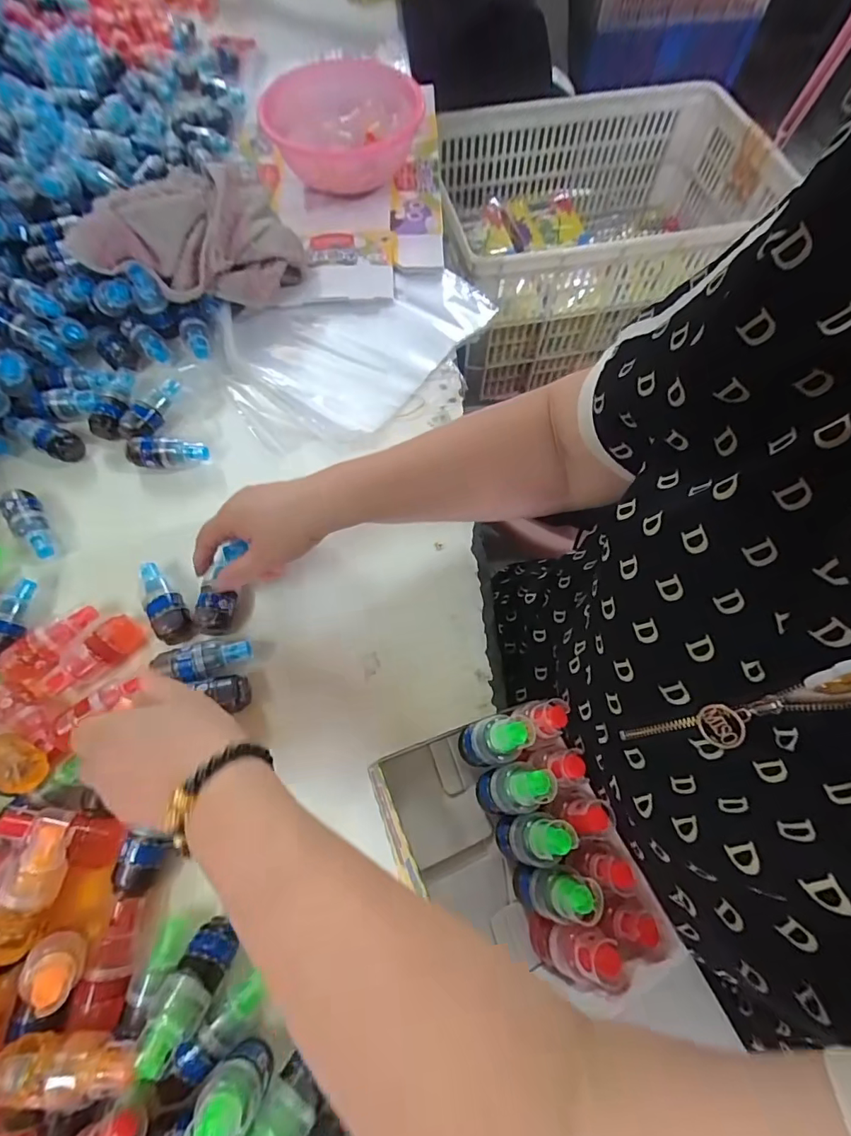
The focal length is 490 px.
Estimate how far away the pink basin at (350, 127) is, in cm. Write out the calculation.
Opposite edges: (258, 116), (424, 116)
Real span ≈ 23.2 cm
Span in the image = 424 - 258 = 166 px
Depth = focal length * real span / span in the image = 490 * 23.2 / 166 = 68.5 cm
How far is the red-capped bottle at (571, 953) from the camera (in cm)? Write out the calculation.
Opposite edges: (527, 914), (628, 987)
Real span ≈ 7.6 cm
Span in the image = sqrt((628 - 527)^2 + (987 - 914)^2) = 125 px
Depth = focal length * real span / span in the image = 490 * 7.6 / 125 = 29.8 cm
